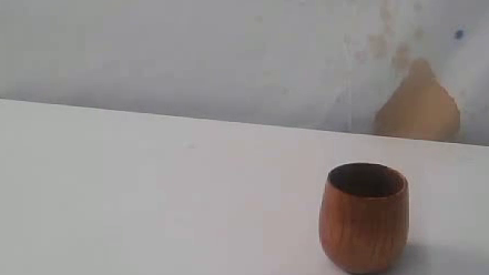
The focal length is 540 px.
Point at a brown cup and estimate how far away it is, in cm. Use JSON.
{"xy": [363, 225], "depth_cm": 42.6}
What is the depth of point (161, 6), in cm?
74.0
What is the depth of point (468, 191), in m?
0.613
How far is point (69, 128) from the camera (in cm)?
73.3
